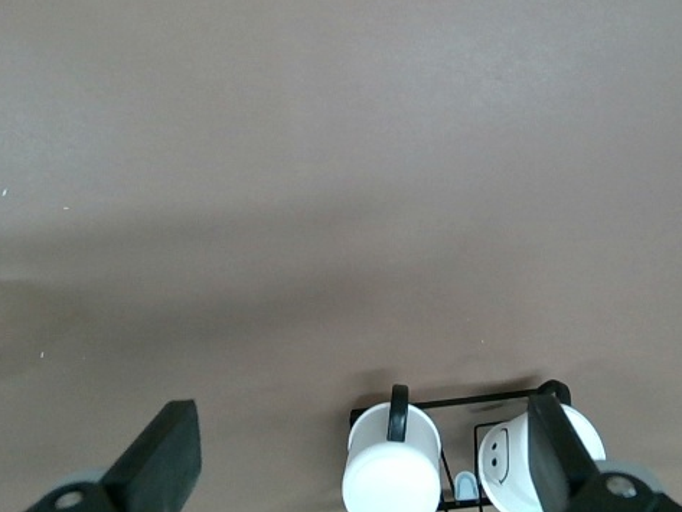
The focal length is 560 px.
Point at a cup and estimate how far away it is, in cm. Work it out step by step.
Location: (392, 489)
Edges: (346, 461), (439, 461)
Size in pixels = 439 - 346 = 93 px
Physical size ≈ 8.4 cm
Distance from the camera = focal length * physical size / size in pixels = 560 * 8.4 / 93 = 50.6 cm
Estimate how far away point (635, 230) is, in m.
0.61
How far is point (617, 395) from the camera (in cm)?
63.5
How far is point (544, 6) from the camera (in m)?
0.57
